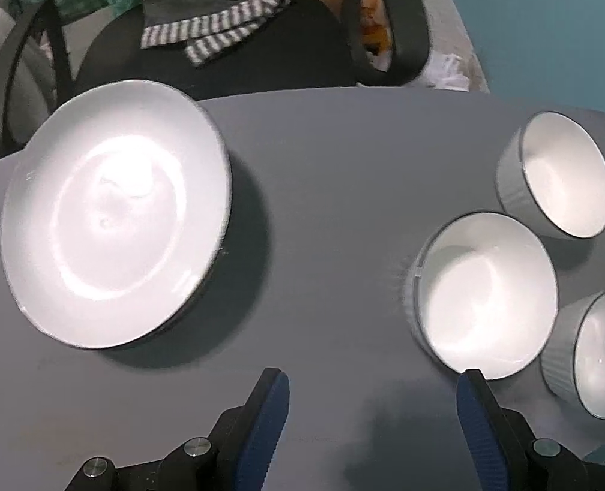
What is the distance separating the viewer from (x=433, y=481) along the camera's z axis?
25.0cm

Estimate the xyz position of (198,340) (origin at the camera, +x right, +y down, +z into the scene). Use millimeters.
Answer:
(-76, 66, 254)

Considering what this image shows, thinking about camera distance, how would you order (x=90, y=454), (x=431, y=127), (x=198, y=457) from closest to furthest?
(x=198, y=457) → (x=90, y=454) → (x=431, y=127)

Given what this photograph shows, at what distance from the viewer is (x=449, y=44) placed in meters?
0.743

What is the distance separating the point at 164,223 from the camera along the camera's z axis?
251mm

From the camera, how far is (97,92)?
21.5 centimetres

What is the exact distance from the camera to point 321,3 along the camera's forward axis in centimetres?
56.6

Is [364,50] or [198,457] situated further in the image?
[364,50]

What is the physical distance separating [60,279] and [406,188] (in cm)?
27.8

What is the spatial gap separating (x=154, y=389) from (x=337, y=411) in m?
0.139

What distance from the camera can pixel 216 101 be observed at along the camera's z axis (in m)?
0.282

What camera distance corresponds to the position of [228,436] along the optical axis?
0.083m

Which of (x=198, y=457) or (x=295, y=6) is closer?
(x=198, y=457)

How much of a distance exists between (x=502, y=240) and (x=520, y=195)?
0.041 m

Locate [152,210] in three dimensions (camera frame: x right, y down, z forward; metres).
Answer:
(-0.109, -0.027, 0.252)

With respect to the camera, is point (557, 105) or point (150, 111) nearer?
point (150, 111)

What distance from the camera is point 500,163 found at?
0.918 feet

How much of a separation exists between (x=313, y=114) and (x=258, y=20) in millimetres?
374

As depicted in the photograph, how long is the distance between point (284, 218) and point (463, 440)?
0.235m

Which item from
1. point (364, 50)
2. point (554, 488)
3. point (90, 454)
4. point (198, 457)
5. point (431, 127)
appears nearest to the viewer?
point (554, 488)

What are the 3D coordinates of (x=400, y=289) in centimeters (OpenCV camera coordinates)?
(7.4, 3.3, 27.3)

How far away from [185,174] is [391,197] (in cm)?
15.7

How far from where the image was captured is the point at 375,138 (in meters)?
0.291
